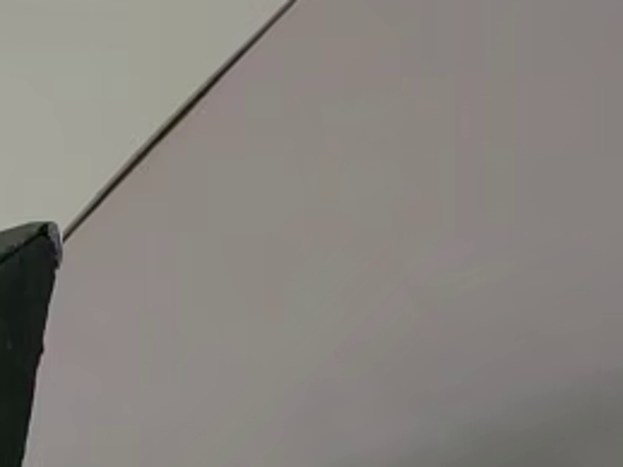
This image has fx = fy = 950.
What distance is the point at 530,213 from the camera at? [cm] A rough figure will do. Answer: The camera is separated from the point at 530,213 by 22 cm.
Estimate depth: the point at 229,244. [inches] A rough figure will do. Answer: From the lens, the point at 229,244 is about 9 in away.
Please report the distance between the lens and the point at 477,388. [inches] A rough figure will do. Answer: The estimated depth of the point at 477,388 from the camera is 8 in.
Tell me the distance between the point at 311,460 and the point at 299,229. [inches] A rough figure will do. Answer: The real-world distance between the point at 311,460 and the point at 299,229 is approximately 2 in.
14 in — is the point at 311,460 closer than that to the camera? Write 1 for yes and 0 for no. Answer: 1
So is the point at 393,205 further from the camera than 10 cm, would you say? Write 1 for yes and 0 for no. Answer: 1
